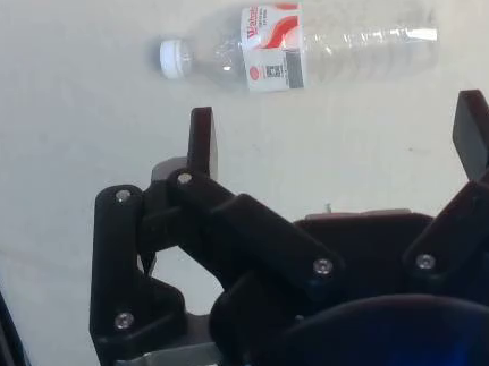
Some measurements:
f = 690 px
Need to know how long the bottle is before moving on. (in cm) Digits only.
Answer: 22.4
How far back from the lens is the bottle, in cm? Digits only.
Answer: 53.9
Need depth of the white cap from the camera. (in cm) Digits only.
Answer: 57.3
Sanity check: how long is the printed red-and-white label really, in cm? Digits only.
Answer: 6.7
